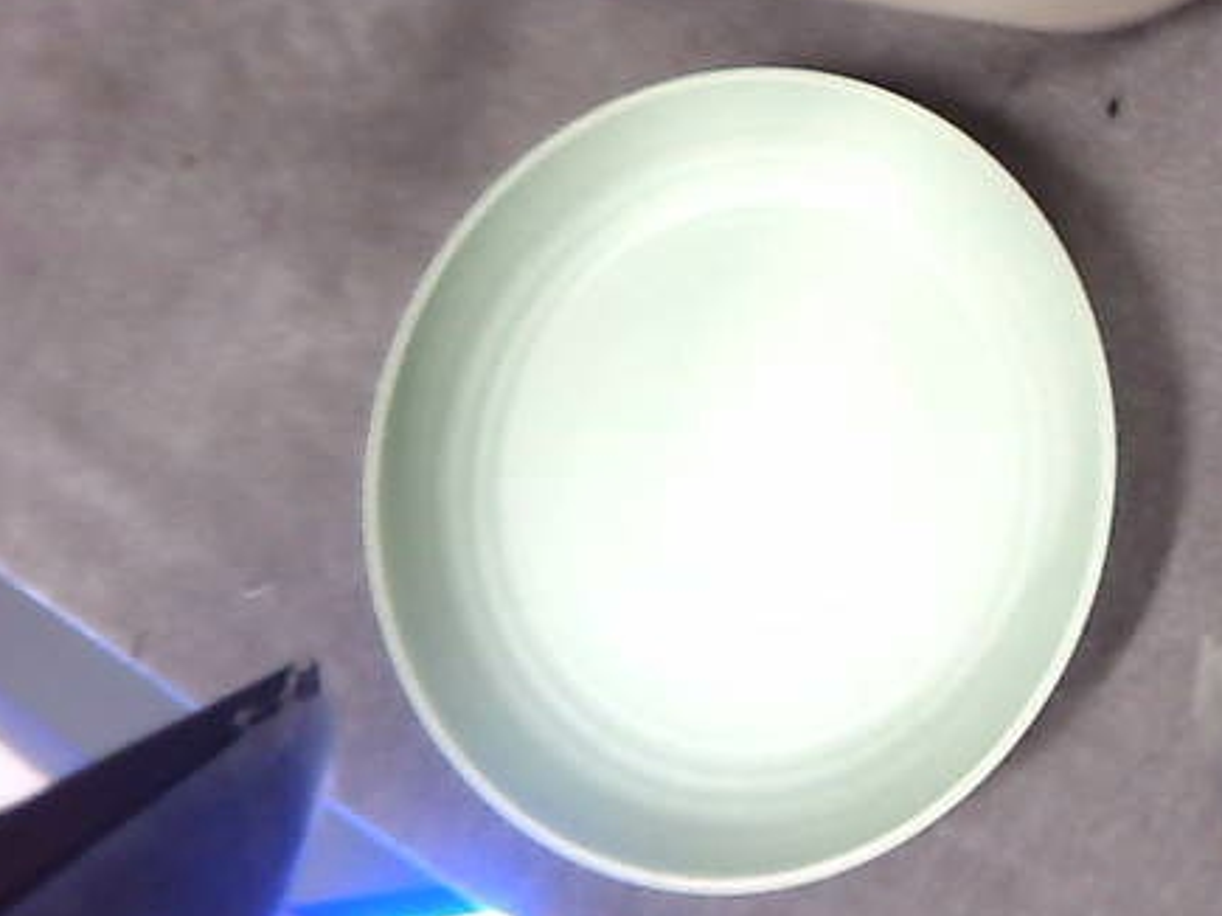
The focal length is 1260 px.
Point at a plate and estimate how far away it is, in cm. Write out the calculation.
Position in the image: (743, 470)
Endpoints: (740, 68), (740, 892)
Span in pixels = 892 - 68 = 824 px
Physical span ≈ 20.0 cm
Distance = focal length * physical span / span in pixels = 1260 * 20.0 / 824 = 30.6 cm
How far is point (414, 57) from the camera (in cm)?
39.1
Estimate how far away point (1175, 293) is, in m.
0.29
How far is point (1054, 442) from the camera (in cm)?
29.3
